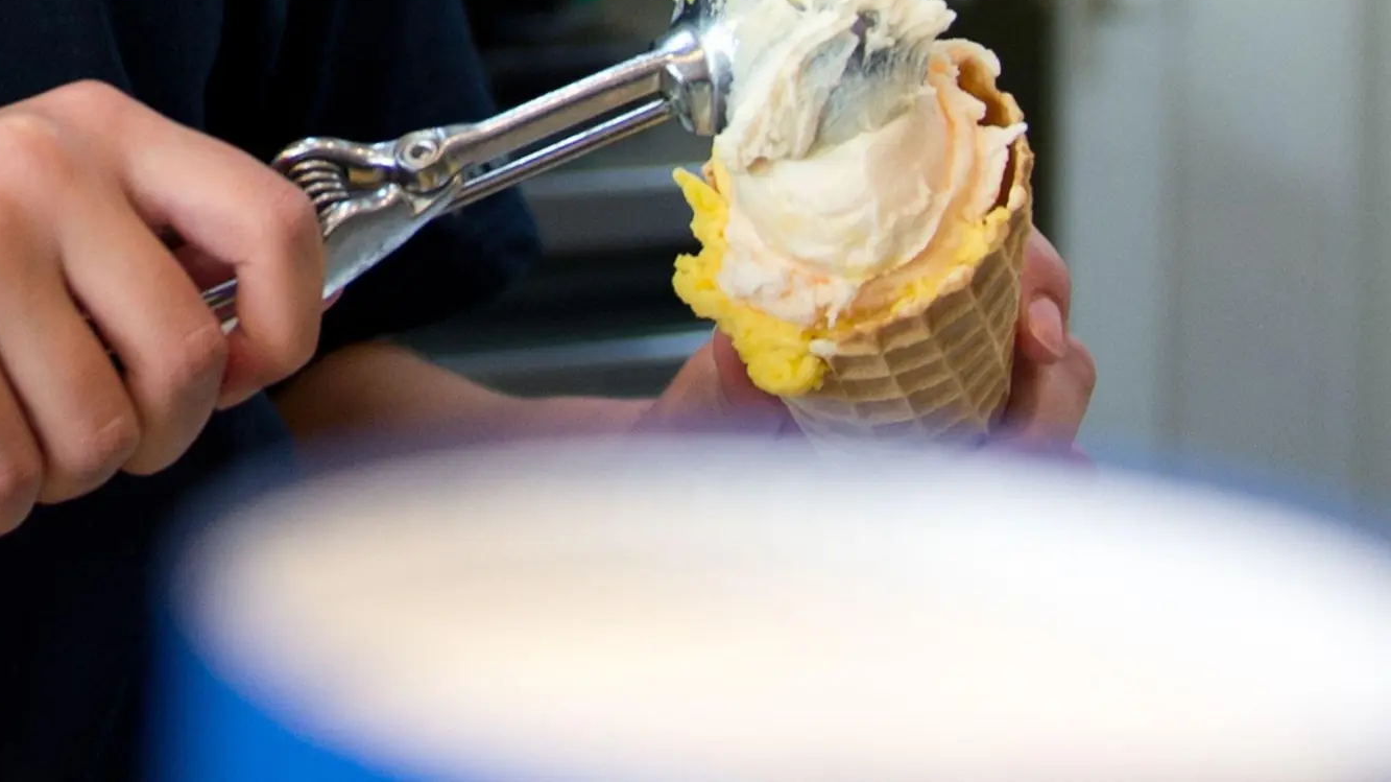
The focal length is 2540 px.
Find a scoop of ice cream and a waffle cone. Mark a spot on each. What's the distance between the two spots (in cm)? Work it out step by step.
Scoop of ice cream: pixel (836, 142), depth: about 49.9 cm
Waffle cone: pixel (939, 337), depth: about 51.5 cm
Gap in the image plane: about 4.5 cm
Depth gap = 51.5 - 49.9 = 1.6 cm
Distance = sqrt(gap in the image plane^2 + depth gap^2) = sqrt(4.5^2 + 1.6^2) = 4.8 cm
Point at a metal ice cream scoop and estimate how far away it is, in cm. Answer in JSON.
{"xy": [425, 187], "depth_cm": 45.7}
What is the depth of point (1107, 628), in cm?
32.0
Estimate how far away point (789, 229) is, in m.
0.507
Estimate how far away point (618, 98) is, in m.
0.463
